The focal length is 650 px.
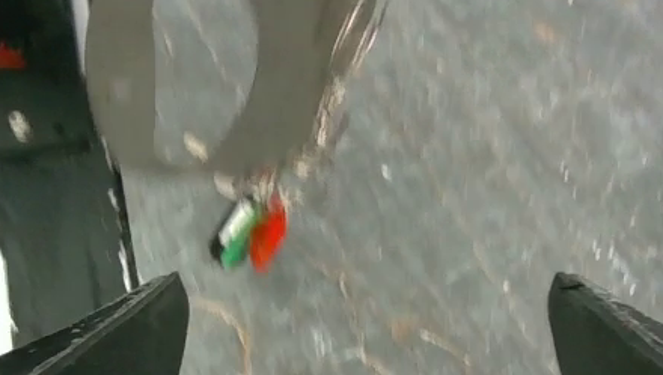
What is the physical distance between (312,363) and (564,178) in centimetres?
22.2

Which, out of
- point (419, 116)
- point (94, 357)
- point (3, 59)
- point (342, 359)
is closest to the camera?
point (94, 357)

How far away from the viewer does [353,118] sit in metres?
0.441

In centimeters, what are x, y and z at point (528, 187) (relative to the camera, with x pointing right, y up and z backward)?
(13.5, 0.0, -43.7)

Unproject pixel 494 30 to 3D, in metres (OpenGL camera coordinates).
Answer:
(0.129, 0.123, -0.508)

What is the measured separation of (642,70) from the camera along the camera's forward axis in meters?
0.517

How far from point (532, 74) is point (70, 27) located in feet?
1.069

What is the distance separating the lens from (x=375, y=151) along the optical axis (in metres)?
0.431

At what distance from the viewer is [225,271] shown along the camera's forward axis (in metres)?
0.371

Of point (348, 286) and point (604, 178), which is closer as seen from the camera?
point (348, 286)

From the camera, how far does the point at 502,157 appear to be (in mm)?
446

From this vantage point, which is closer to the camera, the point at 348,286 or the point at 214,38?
the point at 348,286

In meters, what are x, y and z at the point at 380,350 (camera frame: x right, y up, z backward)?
(0.028, -0.092, -0.363)

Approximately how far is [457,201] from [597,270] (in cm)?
10.3

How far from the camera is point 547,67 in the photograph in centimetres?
50.0

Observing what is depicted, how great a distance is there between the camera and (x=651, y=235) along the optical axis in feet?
1.428

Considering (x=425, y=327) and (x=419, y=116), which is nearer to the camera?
(x=425, y=327)

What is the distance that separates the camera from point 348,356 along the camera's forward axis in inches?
14.09

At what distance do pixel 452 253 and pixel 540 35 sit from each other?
21.8 cm

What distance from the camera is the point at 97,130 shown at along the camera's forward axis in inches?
15.79

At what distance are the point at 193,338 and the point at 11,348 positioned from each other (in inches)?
3.44

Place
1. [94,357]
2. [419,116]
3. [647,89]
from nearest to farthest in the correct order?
[94,357]
[419,116]
[647,89]

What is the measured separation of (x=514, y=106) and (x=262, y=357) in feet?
0.852
